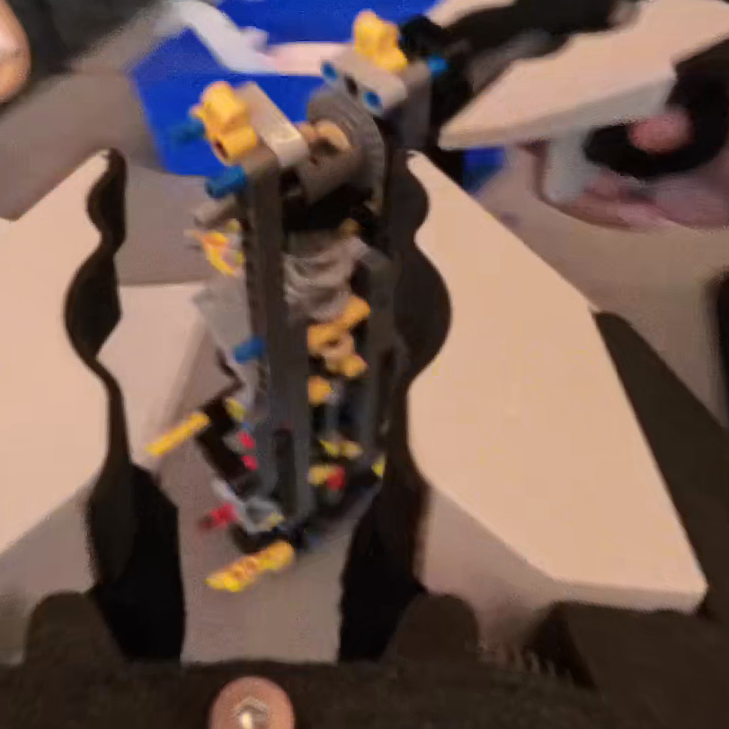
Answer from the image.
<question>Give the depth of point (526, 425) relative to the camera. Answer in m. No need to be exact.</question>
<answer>Maybe 0.08m.</answer>
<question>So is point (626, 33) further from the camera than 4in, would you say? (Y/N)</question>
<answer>Y</answer>
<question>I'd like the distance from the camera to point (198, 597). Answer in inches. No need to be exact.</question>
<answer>Estimated at 13in.</answer>
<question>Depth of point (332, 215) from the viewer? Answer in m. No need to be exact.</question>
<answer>0.19m or so.</answer>
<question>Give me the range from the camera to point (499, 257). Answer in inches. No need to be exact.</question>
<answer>4in from the camera.</answer>
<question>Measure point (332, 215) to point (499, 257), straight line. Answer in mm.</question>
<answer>It's about 94mm.</answer>
